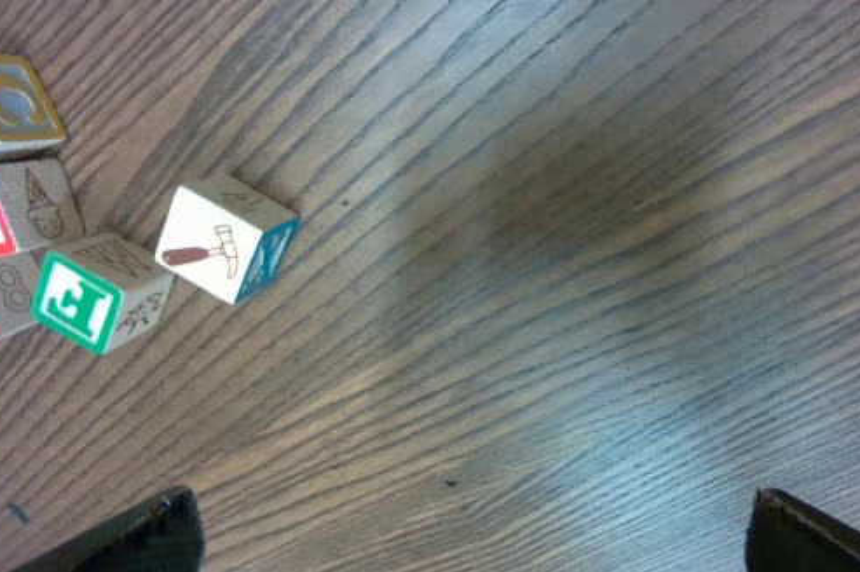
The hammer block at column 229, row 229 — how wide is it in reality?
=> Roughly 3.9 centimeters.
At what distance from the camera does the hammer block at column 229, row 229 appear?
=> Roughly 17.9 centimeters.
